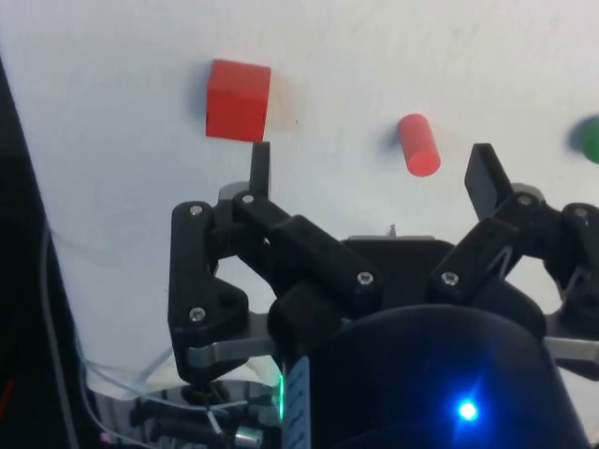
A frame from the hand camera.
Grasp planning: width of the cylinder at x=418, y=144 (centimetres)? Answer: 2.9 centimetres.
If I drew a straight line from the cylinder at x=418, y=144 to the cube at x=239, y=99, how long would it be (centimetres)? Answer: 15.9 centimetres.
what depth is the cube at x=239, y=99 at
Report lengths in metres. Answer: 0.465 metres.
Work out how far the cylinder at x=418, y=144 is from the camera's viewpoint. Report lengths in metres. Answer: 0.496 metres.
